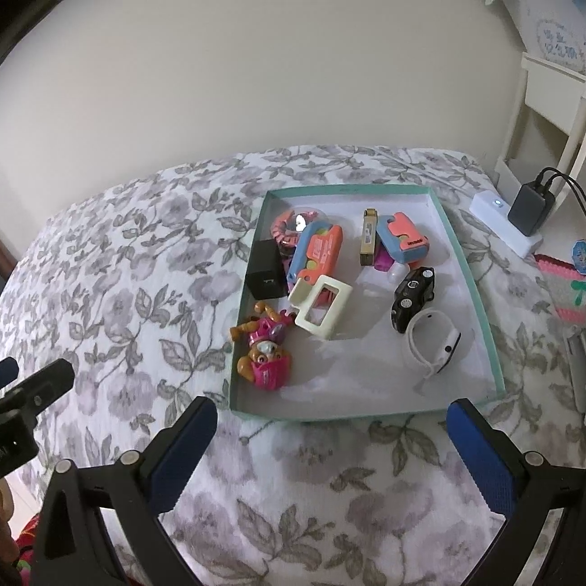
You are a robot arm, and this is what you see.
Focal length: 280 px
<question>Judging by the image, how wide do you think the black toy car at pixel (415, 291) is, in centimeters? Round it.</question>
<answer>Probably around 3 cm.</answer>
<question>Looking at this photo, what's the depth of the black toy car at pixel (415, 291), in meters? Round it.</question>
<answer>Somewhere near 0.24 m.</answer>
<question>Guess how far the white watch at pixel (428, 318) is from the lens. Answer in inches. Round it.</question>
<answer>The depth is 10 in.</answer>
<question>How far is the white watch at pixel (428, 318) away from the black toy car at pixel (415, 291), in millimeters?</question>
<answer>Around 35 mm, point to point.</answer>
